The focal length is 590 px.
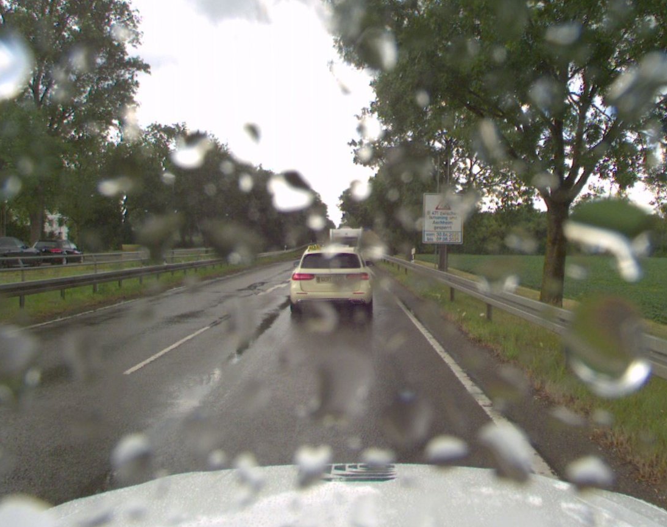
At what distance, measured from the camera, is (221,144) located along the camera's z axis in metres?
63.7

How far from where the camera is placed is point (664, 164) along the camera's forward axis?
11916 millimetres

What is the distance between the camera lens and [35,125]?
38983 mm

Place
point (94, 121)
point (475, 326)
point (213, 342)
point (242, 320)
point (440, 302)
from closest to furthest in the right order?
1. point (213, 342)
2. point (475, 326)
3. point (242, 320)
4. point (440, 302)
5. point (94, 121)

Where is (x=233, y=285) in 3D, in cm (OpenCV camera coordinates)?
(-377, 80, 2242)

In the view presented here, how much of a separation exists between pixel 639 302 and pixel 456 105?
17.9 meters

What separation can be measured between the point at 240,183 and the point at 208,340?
54.2 metres

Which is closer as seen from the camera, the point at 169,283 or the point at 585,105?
the point at 585,105

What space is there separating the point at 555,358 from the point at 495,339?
4.41ft

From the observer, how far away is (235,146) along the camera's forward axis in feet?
211

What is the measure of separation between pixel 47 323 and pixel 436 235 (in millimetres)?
21016

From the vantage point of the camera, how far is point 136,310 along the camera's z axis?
47.2 feet

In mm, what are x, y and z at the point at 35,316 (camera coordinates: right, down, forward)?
(-6453, 1113, 12911)

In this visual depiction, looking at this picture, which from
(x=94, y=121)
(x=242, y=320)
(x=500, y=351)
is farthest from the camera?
(x=94, y=121)

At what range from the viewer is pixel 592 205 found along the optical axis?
21.1 metres

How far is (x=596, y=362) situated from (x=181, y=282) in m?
18.8

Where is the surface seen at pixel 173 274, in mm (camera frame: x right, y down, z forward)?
(-6997, 443, 25840)

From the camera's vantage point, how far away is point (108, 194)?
188ft

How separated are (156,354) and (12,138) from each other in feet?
128

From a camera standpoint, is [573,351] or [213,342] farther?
[213,342]

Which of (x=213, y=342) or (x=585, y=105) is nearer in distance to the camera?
(x=213, y=342)

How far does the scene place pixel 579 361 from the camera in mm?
7260

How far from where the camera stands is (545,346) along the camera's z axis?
26.8ft
